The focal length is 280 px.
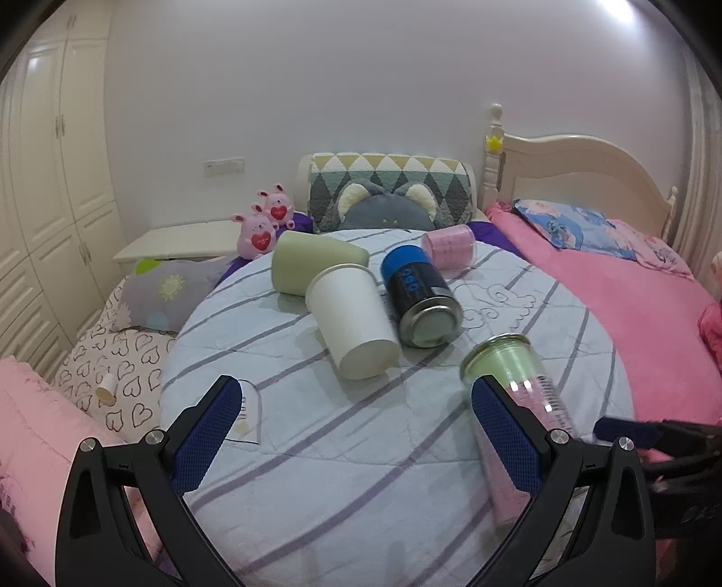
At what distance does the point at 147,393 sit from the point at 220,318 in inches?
27.01

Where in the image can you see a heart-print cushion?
(118, 375)

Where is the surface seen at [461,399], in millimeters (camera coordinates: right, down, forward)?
(91, 88, 215)

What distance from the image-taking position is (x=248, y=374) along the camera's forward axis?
23.4cm

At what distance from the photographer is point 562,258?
772 mm

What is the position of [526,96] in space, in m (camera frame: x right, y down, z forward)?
(0.802, -0.940, 0.859)

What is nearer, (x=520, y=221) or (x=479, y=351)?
(x=479, y=351)

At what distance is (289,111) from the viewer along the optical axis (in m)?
1.029

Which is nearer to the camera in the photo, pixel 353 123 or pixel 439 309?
pixel 439 309

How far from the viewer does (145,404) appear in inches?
24.85

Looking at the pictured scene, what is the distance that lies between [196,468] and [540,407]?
0.588ft

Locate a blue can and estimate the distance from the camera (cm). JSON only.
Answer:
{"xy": [418, 293], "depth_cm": 25.1}

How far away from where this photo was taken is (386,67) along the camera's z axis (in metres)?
0.888

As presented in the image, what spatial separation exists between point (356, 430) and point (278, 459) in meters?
0.062

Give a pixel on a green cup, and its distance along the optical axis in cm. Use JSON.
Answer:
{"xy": [312, 266], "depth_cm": 30.3}

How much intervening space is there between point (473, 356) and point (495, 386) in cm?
10.6

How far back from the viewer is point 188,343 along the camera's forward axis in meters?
0.265

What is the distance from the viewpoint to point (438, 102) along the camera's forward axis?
96.0 centimetres

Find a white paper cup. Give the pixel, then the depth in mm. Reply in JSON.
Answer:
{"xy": [352, 315], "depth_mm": 223}

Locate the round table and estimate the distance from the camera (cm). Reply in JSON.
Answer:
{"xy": [361, 474], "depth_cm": 16.2}

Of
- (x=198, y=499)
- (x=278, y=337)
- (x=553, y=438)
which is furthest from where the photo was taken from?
(x=278, y=337)

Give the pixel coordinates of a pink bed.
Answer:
(632, 288)

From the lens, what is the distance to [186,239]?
3.969 feet
